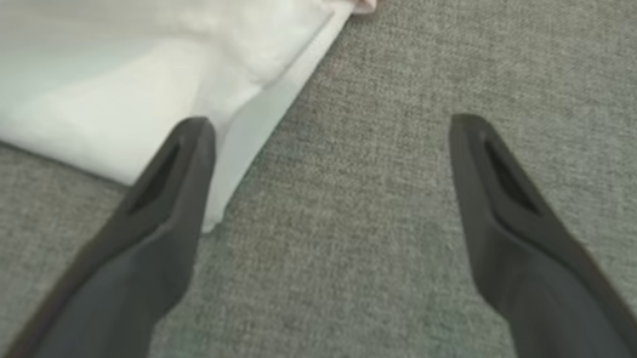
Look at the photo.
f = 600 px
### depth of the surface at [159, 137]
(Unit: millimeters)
117 mm.

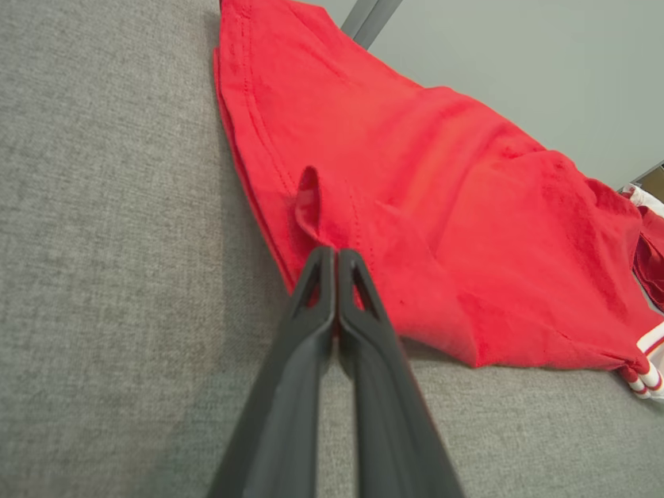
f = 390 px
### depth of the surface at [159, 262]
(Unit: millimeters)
121 mm.

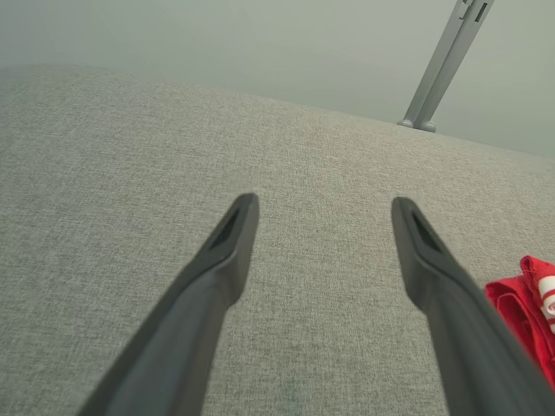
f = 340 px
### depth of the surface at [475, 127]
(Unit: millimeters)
692 mm.

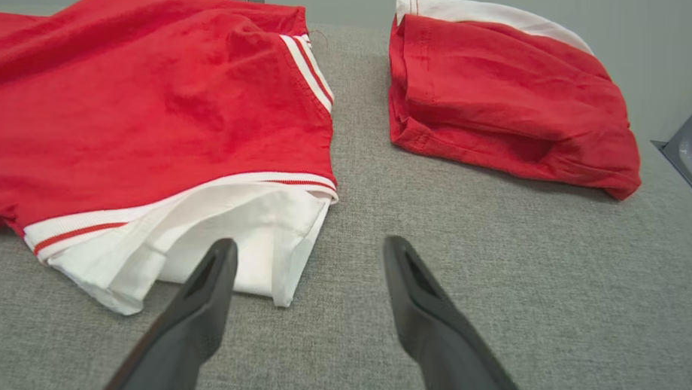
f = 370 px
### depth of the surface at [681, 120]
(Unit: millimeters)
884 mm.

